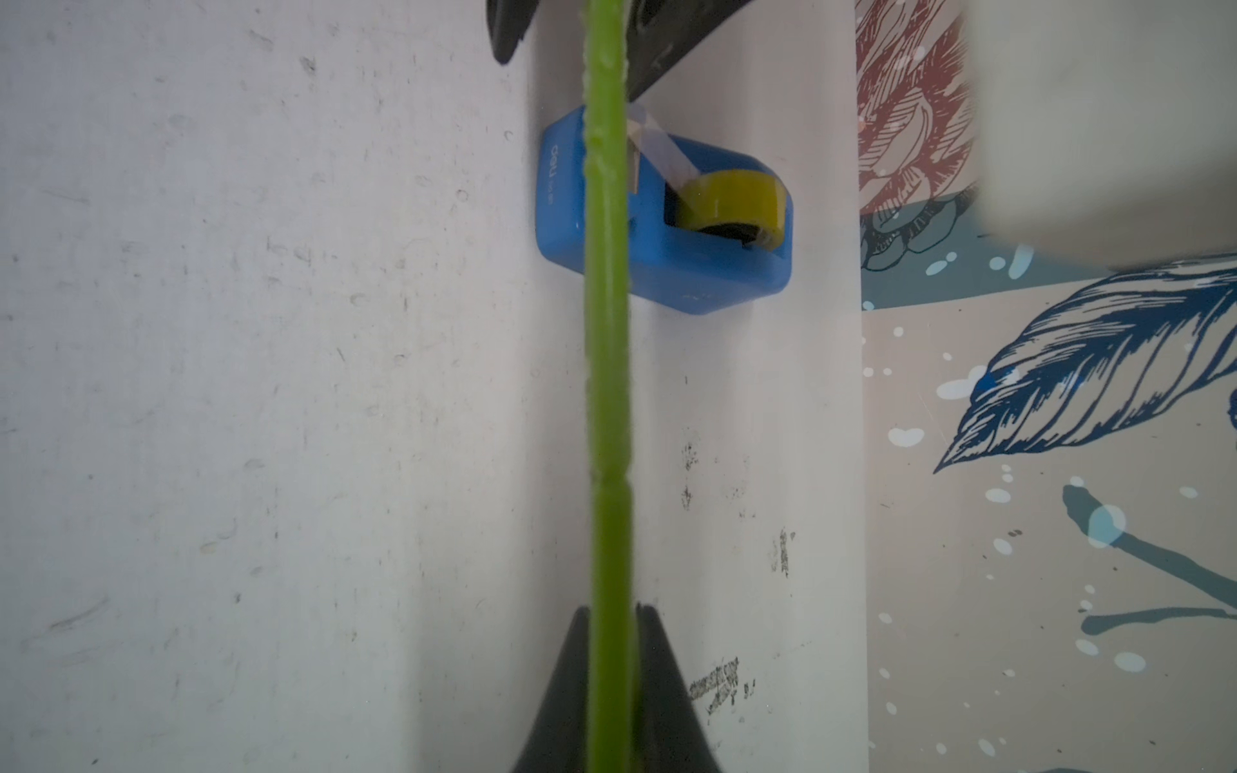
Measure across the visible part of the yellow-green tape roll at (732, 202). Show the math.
Actual size ≈ 4.4 cm
Edge pixels: (680, 189), (785, 216)
Size in the image = √((785 - 680)² + (216 - 189)²) = 108 px
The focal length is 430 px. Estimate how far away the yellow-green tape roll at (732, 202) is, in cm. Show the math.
Depth = focal length × actual size / size in the image = 430 × 4.4 / 108 = 17.5 cm
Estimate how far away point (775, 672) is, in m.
0.29
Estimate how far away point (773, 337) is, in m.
0.29
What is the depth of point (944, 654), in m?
0.39
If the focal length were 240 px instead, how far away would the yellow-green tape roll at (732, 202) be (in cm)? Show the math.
Depth = focal length × actual size / size in the image = 240 × 4.4 / 108 = 9.8 cm
